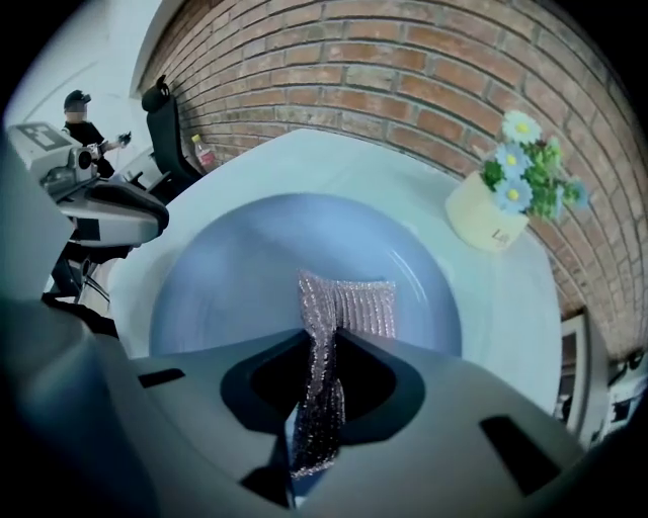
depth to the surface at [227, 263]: 0.140 m
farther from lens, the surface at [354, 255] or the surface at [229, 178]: the surface at [229, 178]
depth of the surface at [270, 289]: 0.131 m
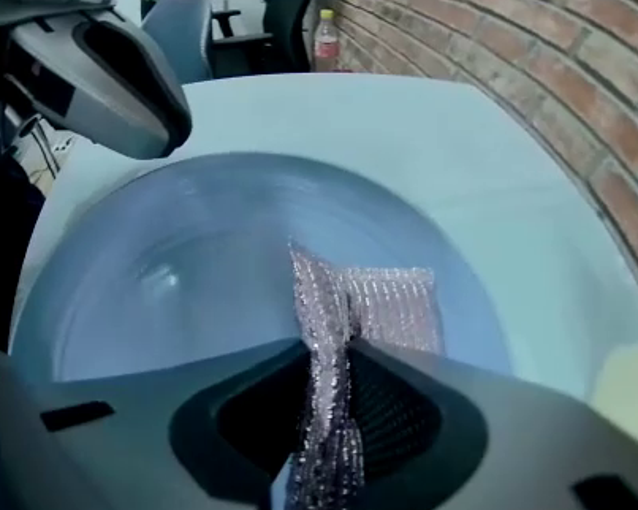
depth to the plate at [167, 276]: 0.131 m
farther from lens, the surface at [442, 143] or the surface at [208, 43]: the surface at [208, 43]
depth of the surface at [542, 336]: 0.128 m
